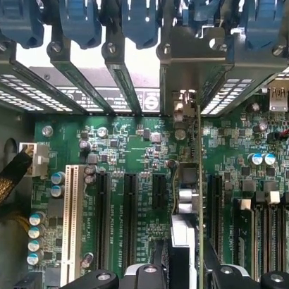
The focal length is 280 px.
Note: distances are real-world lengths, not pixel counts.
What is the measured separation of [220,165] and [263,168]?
0.106 feet

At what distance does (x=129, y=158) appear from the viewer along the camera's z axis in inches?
8.25

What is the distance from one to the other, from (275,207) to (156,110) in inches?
4.38

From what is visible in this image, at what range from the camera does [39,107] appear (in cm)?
19.0

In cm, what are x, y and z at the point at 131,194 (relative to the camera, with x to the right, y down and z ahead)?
(-0.9, 3.7, 20.5)

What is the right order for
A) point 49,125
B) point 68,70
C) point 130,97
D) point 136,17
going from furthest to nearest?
point 49,125 → point 130,97 → point 68,70 → point 136,17

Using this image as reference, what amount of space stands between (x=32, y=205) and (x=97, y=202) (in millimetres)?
49

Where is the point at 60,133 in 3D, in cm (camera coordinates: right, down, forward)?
(-6.4, -0.8, 21.4)

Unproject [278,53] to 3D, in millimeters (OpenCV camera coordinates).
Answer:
(50, -33, 99)

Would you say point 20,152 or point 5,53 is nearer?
point 5,53

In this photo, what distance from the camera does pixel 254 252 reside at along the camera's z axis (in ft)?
0.639

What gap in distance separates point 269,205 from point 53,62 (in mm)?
168

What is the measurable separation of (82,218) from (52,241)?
2.8 cm

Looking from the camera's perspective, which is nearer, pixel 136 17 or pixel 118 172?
pixel 136 17

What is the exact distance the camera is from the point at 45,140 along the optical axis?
0.214 meters

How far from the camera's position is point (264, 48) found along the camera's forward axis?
0.322 feet

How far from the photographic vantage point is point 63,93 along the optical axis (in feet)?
0.517

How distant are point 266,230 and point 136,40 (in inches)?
6.63

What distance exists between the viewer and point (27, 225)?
20.8 centimetres

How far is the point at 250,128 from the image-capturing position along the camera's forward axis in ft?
0.675

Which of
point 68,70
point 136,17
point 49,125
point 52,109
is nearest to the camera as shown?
point 136,17

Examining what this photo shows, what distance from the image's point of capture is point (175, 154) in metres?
0.208
